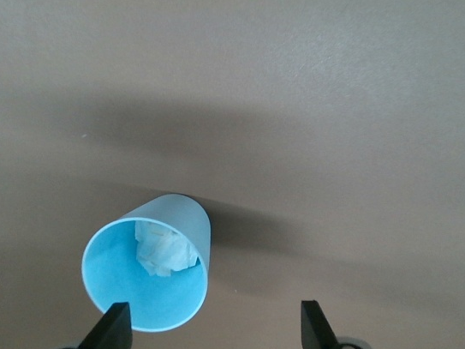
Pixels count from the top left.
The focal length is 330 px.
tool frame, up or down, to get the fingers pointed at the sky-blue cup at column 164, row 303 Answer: Down
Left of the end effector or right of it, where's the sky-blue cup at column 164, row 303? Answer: Left
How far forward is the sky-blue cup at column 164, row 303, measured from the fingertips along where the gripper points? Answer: 6.2 cm
